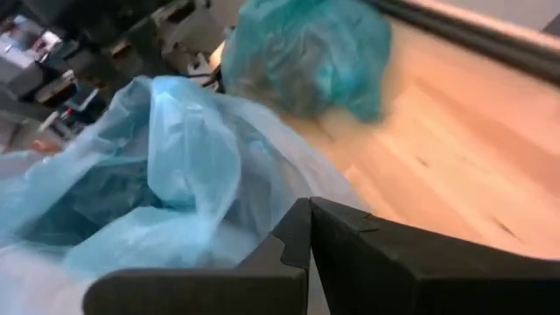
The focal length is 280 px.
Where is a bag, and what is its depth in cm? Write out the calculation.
Pixel: (306, 53)
Endpoints: (224, 51), (386, 62)
Span in the image = sqrt((386 - 224)^2 + (62 - 51)^2) = 162 px
Actual span: about 20.8 cm
Depth = focal length * actual span / span in the image = 280 * 20.8 / 162 = 36.0 cm
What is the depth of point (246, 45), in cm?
35.2
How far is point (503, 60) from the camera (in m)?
0.291
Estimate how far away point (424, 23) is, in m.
0.359
